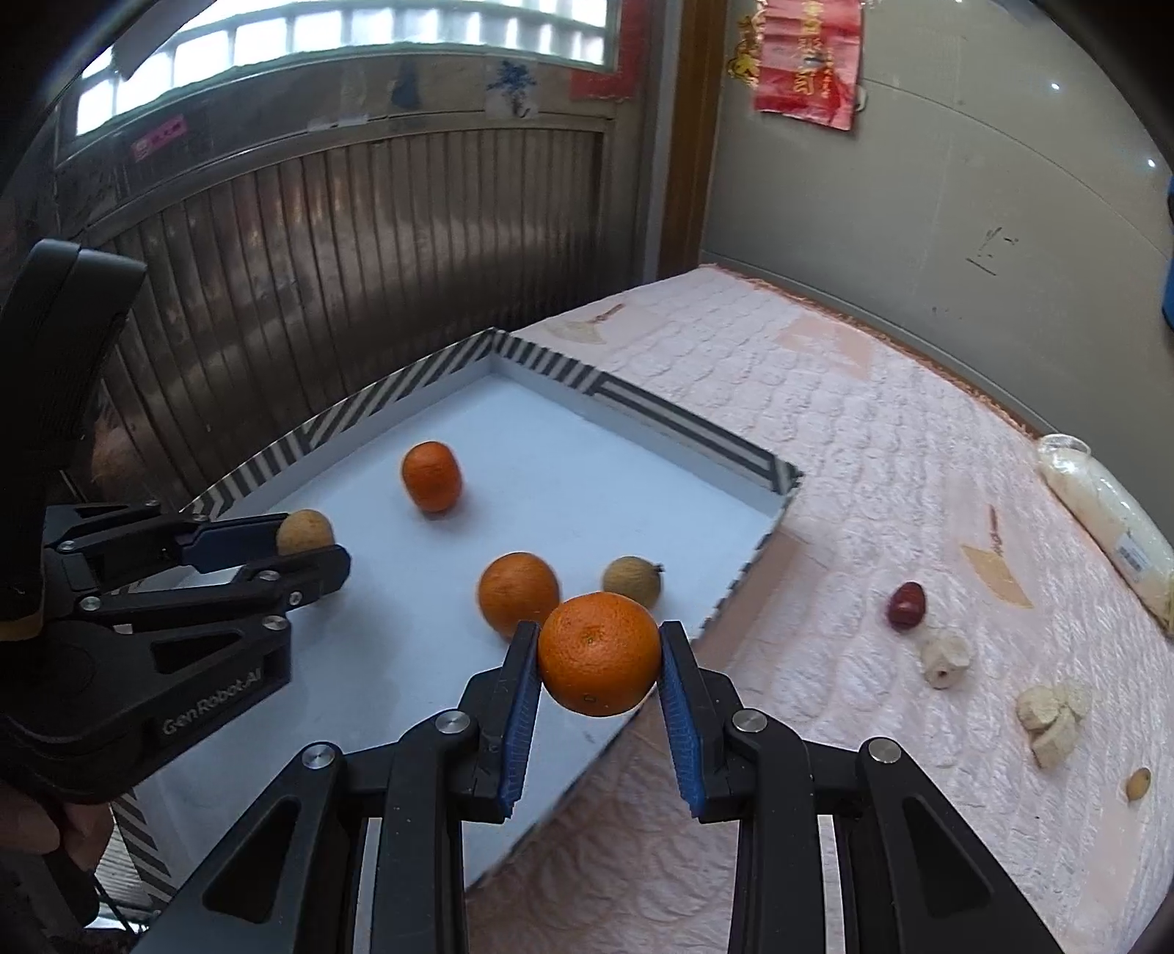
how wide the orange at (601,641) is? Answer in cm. 3.0
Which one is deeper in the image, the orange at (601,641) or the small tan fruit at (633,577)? small tan fruit
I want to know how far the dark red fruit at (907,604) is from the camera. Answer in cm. 17.7
